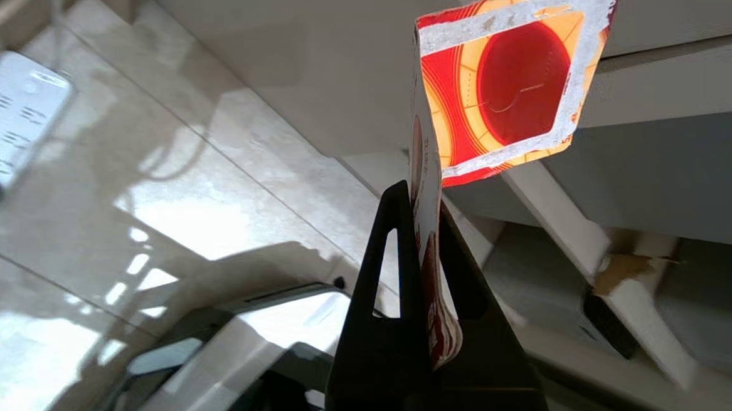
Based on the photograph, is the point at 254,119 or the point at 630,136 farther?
the point at 254,119

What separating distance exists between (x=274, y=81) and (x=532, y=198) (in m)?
0.43

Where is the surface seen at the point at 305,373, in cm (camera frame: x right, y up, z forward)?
(-9.1, -25.4, 61.2)

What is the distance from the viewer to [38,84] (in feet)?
2.11

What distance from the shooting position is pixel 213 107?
2.478 ft

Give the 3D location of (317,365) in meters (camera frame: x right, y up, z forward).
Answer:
(-0.074, -0.245, 0.620)

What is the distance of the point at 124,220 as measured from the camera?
71.5 cm

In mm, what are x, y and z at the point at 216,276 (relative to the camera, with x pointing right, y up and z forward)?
(-289, -138, 791)

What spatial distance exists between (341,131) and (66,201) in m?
0.47

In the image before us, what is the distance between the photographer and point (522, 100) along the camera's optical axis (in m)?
0.14

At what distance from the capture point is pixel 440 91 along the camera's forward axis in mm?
126

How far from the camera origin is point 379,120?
1.809ft

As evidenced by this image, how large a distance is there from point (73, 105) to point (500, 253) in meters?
0.91

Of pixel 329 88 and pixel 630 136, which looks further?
pixel 329 88

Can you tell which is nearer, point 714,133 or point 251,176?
point 714,133

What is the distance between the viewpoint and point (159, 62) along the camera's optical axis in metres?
0.71

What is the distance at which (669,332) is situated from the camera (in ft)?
2.37

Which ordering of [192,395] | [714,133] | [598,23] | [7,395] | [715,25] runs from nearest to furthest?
1. [598,23]
2. [715,25]
3. [714,133]
4. [192,395]
5. [7,395]

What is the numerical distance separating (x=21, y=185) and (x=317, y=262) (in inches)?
20.46

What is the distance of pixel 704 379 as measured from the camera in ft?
2.46

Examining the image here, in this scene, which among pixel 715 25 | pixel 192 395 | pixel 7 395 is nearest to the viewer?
pixel 715 25

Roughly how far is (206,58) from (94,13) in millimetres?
173

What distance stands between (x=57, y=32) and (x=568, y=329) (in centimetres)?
113.2
